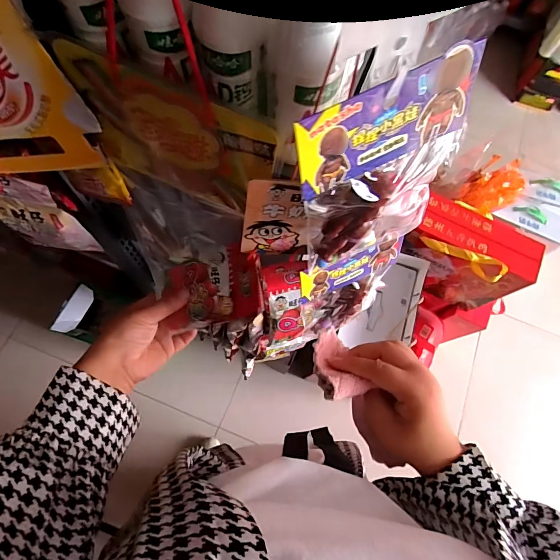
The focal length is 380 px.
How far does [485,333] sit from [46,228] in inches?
74.80

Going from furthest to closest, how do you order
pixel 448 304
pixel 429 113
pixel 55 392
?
pixel 448 304 > pixel 55 392 > pixel 429 113

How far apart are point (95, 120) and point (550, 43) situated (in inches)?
88.75

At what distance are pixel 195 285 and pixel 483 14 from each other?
7.497 ft

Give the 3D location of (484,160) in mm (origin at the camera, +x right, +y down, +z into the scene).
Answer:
(615, -360, 1147)

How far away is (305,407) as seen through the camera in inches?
54.72

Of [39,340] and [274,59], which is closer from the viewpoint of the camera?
[274,59]

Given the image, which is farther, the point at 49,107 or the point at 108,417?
the point at 108,417

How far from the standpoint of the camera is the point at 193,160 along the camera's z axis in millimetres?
349

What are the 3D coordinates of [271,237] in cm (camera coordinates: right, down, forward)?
(-0.8, -4.1, 36.9)

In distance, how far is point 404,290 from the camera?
101.2 cm

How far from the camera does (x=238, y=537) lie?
0.201 m

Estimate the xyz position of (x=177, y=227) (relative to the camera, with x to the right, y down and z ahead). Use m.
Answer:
(-0.136, -0.069, 0.505)

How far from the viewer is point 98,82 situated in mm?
296

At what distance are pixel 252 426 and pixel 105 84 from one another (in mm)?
1306

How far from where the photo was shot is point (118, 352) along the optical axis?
0.403m

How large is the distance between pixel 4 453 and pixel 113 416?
85mm

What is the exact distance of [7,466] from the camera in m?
0.287

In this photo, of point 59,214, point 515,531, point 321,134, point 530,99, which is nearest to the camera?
point 321,134

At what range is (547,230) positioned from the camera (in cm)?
141.7

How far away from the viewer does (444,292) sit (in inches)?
49.62

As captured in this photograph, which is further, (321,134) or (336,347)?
(336,347)

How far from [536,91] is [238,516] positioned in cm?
248.8
